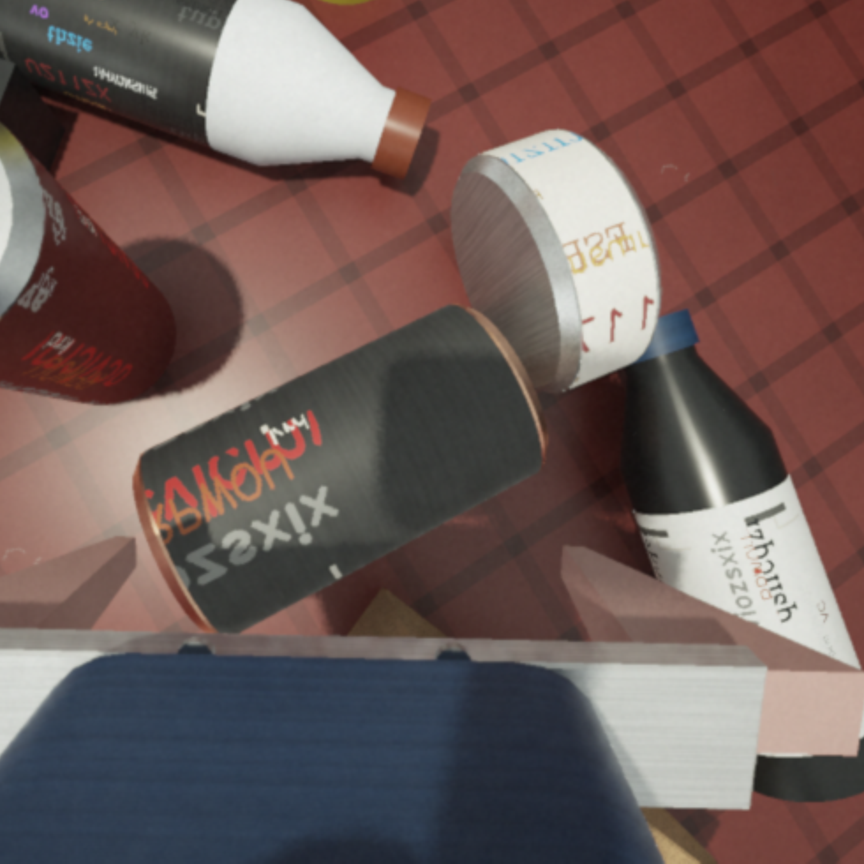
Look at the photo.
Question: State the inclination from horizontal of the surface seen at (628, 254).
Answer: 15 deg

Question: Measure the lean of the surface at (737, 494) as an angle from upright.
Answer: 78 deg

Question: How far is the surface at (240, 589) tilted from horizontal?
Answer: 32 deg

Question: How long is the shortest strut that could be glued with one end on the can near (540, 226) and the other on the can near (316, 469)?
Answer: 1.0 cm

